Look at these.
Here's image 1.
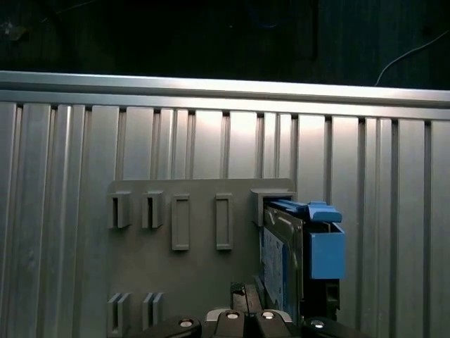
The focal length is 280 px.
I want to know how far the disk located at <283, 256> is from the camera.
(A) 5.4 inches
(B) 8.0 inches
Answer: B
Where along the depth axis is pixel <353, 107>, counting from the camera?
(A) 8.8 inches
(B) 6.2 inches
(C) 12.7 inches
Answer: C
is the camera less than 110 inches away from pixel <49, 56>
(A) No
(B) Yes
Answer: B
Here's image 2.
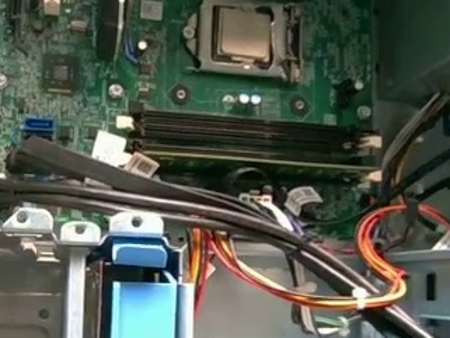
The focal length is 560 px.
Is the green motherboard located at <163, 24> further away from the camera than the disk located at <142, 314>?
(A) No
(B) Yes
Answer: B
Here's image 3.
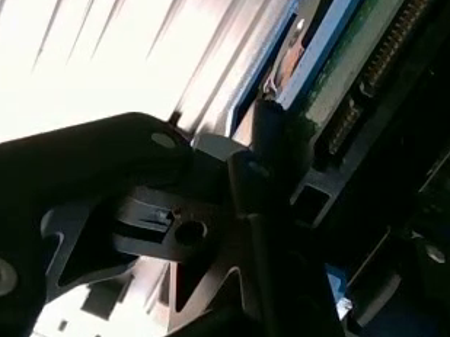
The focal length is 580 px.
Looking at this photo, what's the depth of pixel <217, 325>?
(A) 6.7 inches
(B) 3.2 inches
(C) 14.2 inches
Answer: B
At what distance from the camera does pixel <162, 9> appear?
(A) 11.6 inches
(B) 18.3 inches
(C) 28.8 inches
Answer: B
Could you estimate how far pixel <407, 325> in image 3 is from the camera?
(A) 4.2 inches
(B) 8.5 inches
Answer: A
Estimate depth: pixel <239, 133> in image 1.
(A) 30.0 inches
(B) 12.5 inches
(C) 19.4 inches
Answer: B
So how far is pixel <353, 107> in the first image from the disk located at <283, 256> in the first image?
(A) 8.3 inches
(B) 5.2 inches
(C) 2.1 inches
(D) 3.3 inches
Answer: A
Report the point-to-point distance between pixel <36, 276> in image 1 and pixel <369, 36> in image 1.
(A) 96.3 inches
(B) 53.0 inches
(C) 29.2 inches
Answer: B
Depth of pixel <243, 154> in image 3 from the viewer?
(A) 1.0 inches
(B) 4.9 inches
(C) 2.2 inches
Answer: B
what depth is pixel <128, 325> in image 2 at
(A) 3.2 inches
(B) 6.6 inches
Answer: B
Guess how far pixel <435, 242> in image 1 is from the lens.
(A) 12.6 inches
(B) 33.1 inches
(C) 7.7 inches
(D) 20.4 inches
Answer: A
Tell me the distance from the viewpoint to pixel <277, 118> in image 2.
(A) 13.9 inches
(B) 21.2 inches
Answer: A
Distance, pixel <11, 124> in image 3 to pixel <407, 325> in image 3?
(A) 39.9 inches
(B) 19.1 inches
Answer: B
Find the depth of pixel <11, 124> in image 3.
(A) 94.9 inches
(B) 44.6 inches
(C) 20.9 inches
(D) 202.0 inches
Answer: C
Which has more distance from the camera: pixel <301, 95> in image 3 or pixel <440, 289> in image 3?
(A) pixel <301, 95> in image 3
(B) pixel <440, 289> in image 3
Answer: A
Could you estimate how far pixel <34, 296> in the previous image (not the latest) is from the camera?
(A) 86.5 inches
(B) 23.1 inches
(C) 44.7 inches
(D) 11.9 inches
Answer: D
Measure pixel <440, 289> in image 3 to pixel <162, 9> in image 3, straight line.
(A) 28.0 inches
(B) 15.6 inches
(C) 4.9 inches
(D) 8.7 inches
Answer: B
